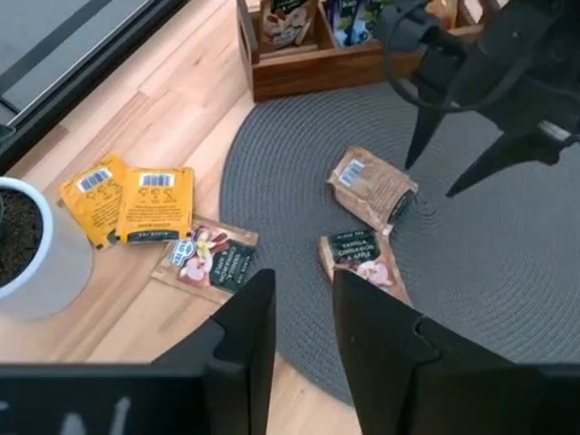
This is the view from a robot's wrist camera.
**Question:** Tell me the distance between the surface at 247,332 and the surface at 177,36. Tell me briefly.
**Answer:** roughly 43.5 cm

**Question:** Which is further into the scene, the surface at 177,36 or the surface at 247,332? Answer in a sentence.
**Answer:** The surface at 177,36 is the farther one.

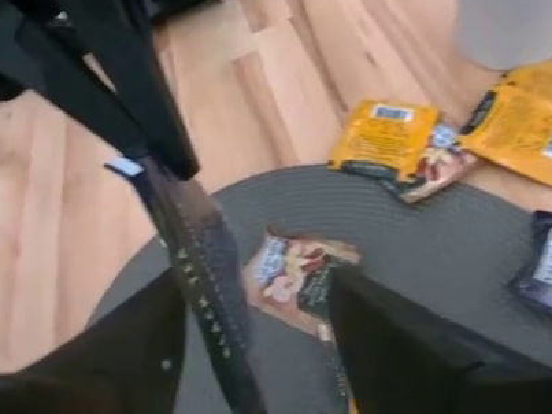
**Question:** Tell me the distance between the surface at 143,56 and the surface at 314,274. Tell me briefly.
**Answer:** roughly 22.7 cm

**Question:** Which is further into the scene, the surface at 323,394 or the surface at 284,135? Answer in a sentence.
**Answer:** The surface at 284,135 is the farther one.

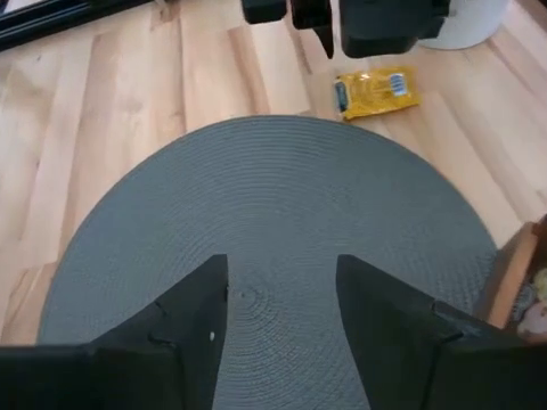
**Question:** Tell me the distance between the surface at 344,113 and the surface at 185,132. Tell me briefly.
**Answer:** roughly 16.8 cm

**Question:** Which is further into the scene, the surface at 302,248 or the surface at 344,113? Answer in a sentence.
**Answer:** The surface at 344,113 is the farther one.

